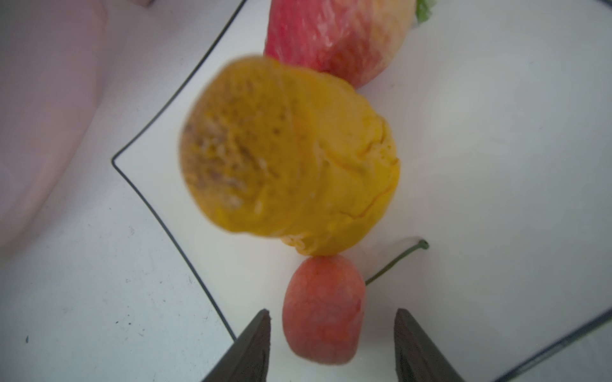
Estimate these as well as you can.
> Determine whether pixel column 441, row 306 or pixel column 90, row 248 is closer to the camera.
pixel column 441, row 306
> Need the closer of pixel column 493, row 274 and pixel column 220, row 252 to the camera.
pixel column 493, row 274
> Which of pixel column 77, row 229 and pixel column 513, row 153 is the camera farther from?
pixel column 77, row 229
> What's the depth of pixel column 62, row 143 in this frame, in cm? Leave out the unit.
18.2
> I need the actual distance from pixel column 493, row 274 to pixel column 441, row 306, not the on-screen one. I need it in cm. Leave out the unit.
2.5
